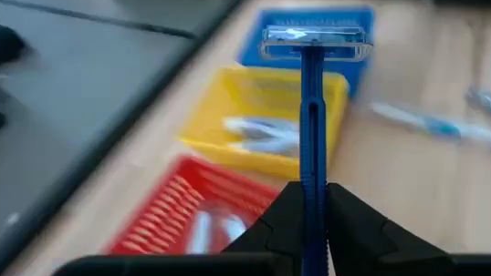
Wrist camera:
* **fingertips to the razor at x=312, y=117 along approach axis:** 6 mm
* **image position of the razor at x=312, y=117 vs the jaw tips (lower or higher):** higher
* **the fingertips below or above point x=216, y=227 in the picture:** above
